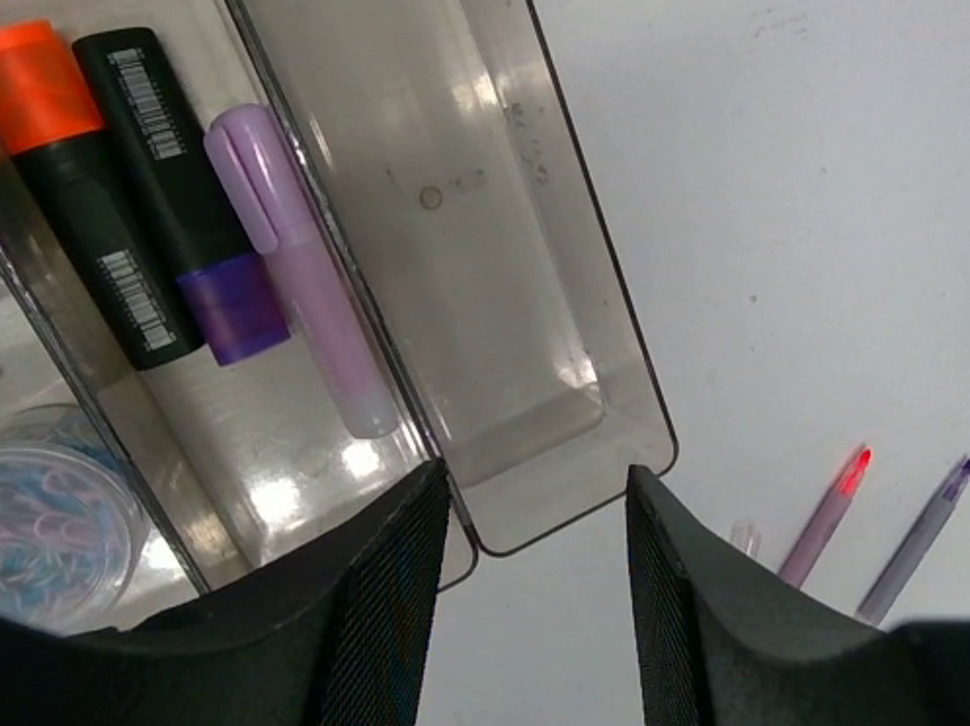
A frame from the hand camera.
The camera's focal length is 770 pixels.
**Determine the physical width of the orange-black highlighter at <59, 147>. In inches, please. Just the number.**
1.0

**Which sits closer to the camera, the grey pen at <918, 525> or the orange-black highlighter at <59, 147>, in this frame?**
orange-black highlighter

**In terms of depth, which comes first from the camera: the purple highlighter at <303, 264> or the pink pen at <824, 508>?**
purple highlighter

